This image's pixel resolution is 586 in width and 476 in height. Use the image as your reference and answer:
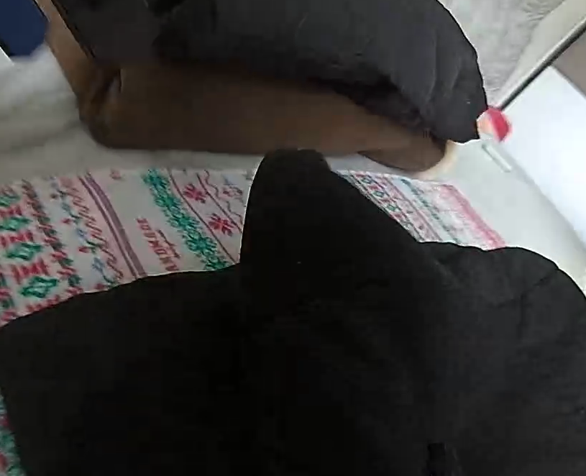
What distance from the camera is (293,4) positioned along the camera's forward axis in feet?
0.824

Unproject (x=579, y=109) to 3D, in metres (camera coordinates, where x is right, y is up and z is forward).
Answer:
(1.309, 0.703, 1.763)

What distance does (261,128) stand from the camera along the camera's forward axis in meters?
0.300

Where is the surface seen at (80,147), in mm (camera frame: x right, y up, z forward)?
(-116, 54, 219)

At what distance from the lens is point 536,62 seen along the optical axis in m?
1.773

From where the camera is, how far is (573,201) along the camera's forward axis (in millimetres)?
1796

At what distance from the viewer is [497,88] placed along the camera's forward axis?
1.392m

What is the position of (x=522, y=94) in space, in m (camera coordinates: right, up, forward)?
(1.090, 0.783, 1.949)

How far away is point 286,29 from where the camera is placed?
25.4 cm

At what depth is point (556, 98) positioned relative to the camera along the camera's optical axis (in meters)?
1.835

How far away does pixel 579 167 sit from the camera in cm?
177.4

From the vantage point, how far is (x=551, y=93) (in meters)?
1.848
